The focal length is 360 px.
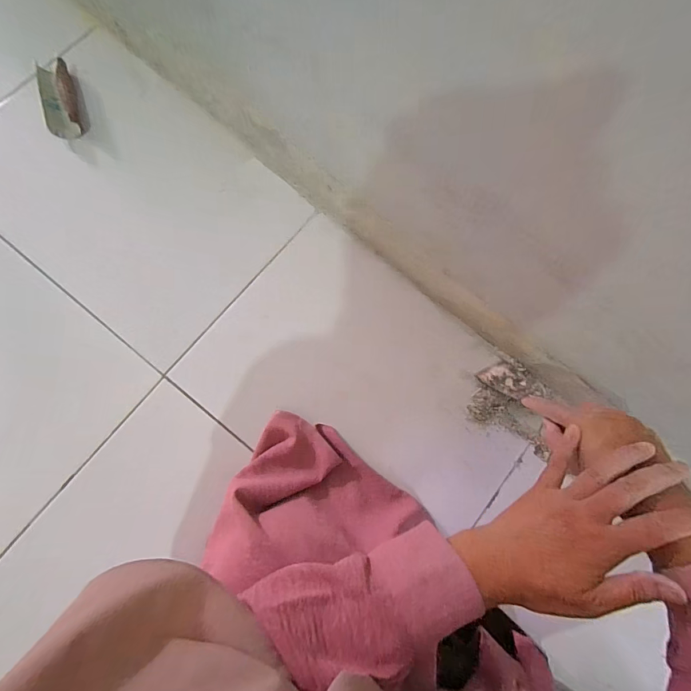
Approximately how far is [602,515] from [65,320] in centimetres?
69.3

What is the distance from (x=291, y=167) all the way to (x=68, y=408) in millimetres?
528

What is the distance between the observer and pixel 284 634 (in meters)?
0.24

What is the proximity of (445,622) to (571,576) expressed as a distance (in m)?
0.10

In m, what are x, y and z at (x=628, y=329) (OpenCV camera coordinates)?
(0.218, -0.013, 0.275)

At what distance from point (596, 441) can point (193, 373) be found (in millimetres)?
422

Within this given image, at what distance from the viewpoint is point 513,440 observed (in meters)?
0.45

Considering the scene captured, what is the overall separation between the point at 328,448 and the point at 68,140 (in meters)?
0.51

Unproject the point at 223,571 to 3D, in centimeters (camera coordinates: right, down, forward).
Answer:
(-11.1, 20.6, 32.5)

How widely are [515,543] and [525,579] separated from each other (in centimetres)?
2.4

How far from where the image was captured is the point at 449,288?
418 mm

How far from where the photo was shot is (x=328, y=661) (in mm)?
235

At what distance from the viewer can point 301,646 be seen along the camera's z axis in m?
0.24

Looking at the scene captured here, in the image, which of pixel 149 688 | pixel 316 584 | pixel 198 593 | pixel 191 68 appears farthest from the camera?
pixel 191 68

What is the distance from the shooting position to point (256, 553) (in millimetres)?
319

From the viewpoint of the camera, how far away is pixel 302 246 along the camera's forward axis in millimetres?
475

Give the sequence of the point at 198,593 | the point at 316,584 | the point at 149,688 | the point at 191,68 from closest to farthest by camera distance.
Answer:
the point at 149,688
the point at 198,593
the point at 316,584
the point at 191,68

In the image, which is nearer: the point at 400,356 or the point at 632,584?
the point at 632,584

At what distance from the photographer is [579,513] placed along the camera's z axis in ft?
0.89

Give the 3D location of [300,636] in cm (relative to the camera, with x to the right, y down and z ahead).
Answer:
(-3.1, 19.8, 24.2)

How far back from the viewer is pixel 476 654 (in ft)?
1.20

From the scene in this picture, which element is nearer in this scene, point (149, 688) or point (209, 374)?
point (149, 688)
